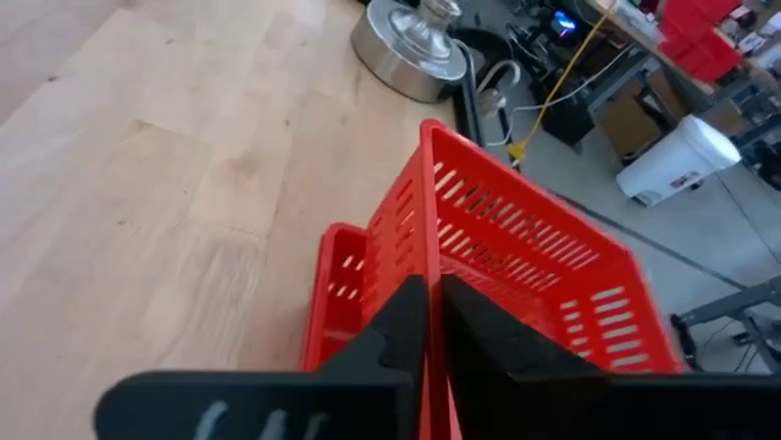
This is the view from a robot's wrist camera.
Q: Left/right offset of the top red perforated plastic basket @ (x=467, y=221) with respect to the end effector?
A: To line the gripper up with the top red perforated plastic basket @ (x=467, y=221), it needs to move 2.7 centimeters to the right.
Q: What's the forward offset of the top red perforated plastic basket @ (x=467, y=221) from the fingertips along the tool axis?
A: Moving straight along its axis, the tool tip reaches the level of the top red perforated plastic basket @ (x=467, y=221) after 8.6 centimeters.
